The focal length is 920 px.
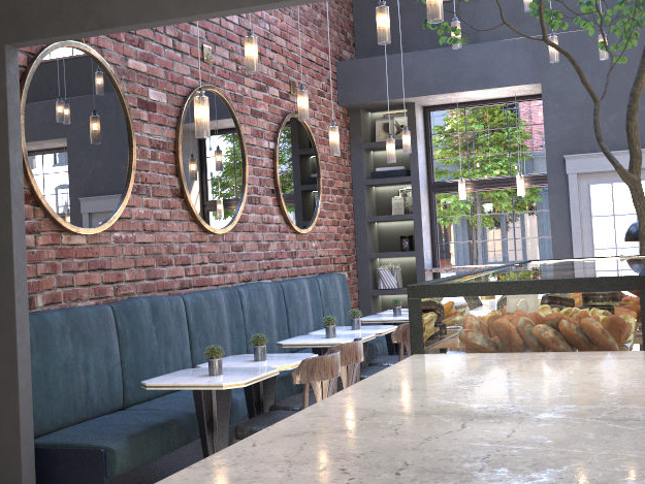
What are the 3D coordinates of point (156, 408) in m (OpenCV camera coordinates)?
(-1.00, 1.00, 5.57)

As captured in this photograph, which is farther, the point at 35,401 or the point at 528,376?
the point at 35,401

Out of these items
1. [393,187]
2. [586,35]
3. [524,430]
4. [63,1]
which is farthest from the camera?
[393,187]

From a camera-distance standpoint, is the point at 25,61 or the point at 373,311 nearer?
the point at 25,61

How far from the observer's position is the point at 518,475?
3.03 feet

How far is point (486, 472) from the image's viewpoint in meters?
0.94

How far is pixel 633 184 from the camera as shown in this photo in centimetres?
465

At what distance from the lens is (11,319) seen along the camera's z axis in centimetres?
457

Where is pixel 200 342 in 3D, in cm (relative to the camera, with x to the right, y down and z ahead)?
(-86, 71, 655)

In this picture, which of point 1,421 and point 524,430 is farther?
point 1,421

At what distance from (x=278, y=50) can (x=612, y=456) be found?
8.02m

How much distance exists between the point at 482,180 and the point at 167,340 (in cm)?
535

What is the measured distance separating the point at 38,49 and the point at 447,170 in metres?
6.15

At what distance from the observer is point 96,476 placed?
462cm

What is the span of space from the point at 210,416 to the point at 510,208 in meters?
6.23

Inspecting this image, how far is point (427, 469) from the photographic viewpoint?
97 centimetres

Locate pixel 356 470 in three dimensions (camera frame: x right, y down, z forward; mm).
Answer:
(37, 243, 987)

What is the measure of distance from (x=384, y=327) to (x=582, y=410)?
600cm

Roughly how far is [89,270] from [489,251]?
5.83 metres

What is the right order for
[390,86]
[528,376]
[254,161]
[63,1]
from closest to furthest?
1. [528,376]
2. [63,1]
3. [254,161]
4. [390,86]

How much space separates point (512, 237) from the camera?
10.3 metres

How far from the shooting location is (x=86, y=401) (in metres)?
5.22

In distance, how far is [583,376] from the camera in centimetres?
155
